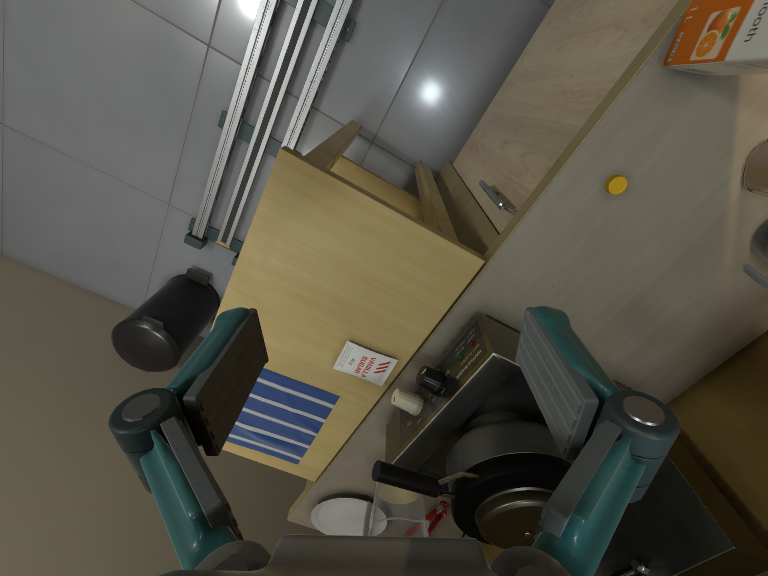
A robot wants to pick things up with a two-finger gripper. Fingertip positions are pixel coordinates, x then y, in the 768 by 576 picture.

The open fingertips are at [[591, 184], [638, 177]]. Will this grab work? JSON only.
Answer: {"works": true}

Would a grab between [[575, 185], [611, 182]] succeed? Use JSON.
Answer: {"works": false, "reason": "finger_hits_object"}

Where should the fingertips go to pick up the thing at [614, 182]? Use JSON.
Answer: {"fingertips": [[603, 199], [625, 167]]}

